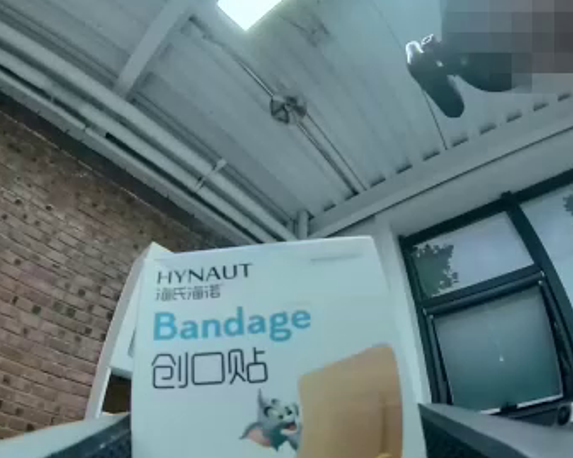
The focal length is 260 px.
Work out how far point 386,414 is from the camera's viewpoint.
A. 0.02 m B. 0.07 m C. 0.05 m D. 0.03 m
B
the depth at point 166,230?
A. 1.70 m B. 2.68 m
A
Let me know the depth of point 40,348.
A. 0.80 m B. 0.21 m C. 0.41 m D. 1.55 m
A
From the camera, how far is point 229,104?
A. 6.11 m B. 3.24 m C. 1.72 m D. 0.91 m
C
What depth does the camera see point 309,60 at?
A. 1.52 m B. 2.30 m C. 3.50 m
A
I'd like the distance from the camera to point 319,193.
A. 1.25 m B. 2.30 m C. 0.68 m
B
